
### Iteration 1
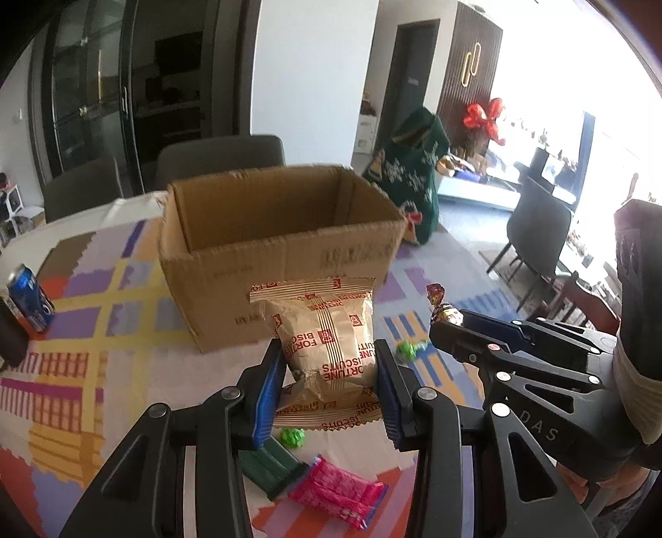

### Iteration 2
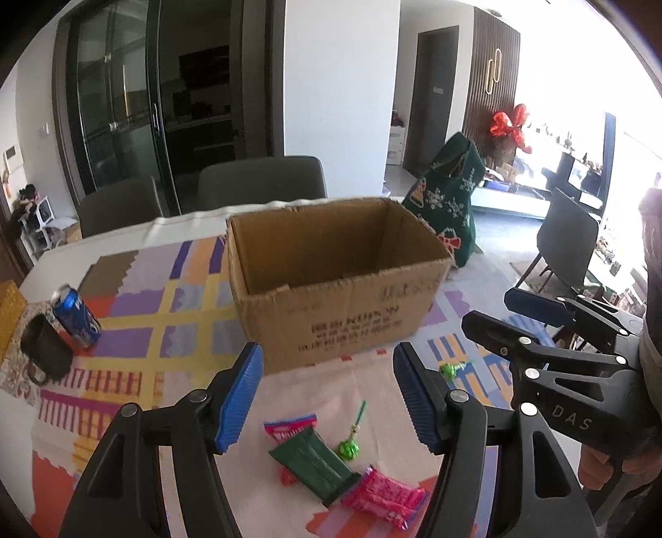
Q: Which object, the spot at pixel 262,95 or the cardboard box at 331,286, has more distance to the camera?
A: The spot at pixel 262,95.
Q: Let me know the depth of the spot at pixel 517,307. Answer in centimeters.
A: 15.1 cm.
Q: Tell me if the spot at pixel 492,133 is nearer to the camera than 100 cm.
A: No.
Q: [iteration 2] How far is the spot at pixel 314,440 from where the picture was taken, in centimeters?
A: 21.2 cm.
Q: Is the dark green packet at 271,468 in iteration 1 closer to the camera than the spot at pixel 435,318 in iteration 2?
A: Yes.
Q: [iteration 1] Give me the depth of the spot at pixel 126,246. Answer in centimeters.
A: 37.7 cm.
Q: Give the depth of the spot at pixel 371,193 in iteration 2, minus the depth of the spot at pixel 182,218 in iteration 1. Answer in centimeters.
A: 123.1 cm.
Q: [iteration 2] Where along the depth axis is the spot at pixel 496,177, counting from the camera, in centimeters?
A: 193.2 cm.
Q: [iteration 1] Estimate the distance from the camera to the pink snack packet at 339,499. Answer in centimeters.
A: 16.2 cm.
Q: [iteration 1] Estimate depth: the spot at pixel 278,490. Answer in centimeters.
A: 16.9 cm.
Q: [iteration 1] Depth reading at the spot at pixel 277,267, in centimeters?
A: 21.1 cm.
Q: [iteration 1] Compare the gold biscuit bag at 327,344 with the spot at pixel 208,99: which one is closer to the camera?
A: The gold biscuit bag at 327,344.
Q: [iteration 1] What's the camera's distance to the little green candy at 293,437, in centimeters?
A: 19.8 cm.
